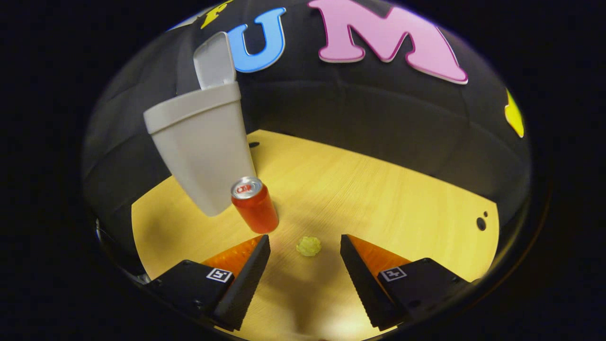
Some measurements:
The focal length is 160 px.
foreground pick, point (406, 112) vs point (257, 198) ... point (257, 198)
depth reading for the black booth wall at pixel (355, 109) ... 38.6 centimeters
